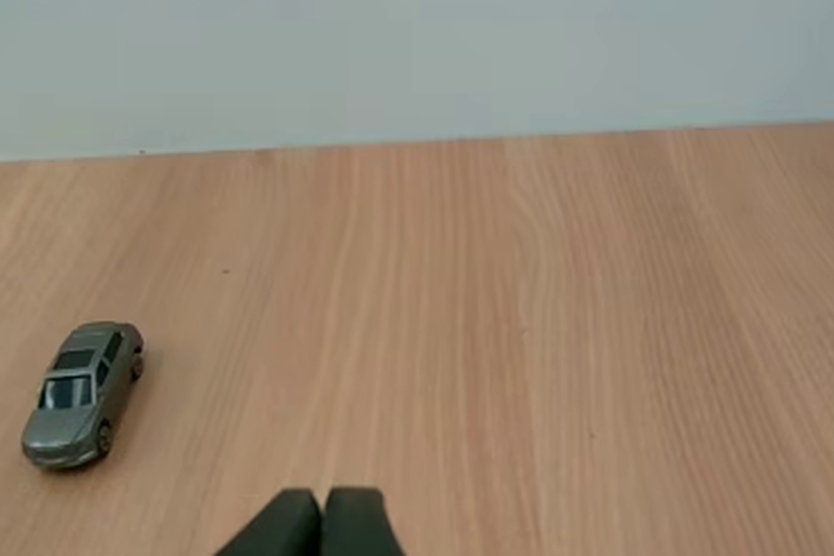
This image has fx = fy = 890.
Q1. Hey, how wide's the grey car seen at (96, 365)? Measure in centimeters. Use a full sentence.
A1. The grey car seen at (96, 365) has a width of 2.9 cm.

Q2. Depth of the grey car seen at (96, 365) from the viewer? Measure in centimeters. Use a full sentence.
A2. From the lens, the grey car seen at (96, 365) is about 31.1 cm away.

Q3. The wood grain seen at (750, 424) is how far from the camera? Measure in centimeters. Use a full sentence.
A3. In this image, the depth of the wood grain seen at (750, 424) is roughly 29.5 cm.

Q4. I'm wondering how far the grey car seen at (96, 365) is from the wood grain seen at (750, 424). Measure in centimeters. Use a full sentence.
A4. The direct distance between the wood grain seen at (750, 424) and the grey car seen at (96, 365) works out to 22.6 cm.

